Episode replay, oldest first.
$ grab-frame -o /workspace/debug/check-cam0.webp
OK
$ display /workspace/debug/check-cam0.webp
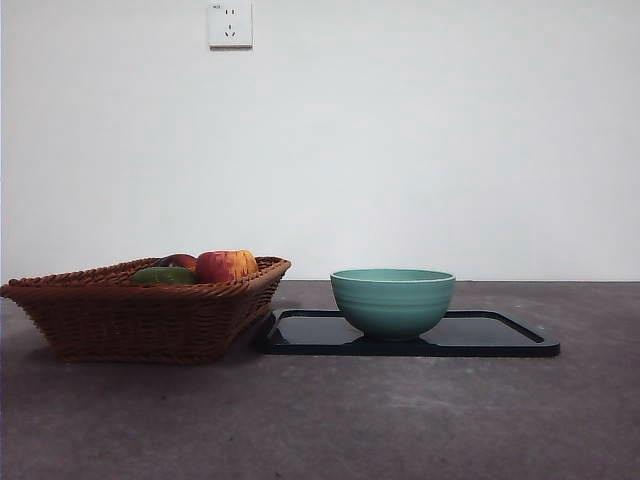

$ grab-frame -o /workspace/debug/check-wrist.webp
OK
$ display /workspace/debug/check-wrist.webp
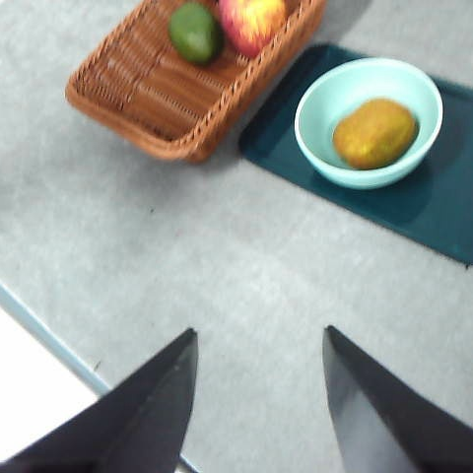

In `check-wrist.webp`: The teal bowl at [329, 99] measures 12.1 cm across.
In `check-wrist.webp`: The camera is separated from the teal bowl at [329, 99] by 41.4 cm.
